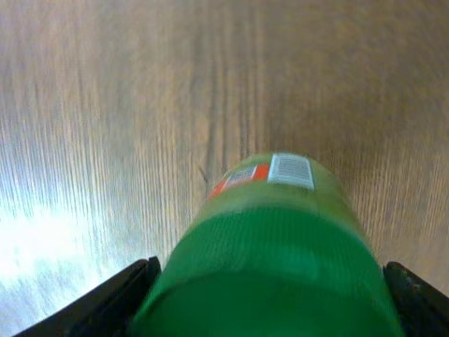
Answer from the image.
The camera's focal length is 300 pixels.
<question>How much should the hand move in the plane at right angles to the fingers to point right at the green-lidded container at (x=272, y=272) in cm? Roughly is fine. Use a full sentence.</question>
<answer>To point right at the green-lidded container, I need to shift 0 cm to the right and 2 cm up.</answer>
